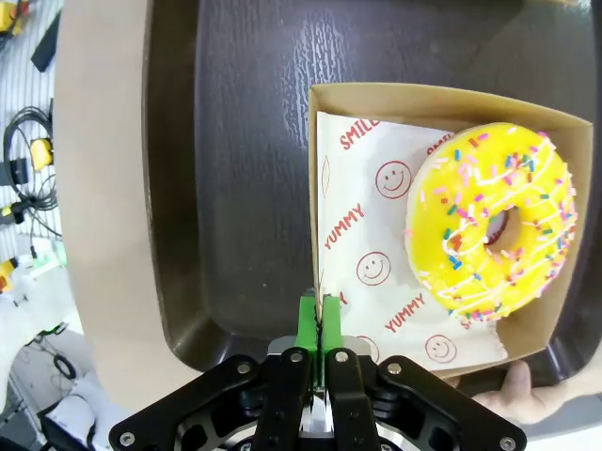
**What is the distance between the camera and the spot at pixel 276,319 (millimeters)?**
432 mm

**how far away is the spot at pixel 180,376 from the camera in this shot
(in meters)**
0.499 m

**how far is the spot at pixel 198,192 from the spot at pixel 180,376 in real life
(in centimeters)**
31.1 cm

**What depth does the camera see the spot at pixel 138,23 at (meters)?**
0.349 m

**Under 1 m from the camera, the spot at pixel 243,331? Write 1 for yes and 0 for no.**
1

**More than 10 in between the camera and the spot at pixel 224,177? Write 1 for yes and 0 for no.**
1

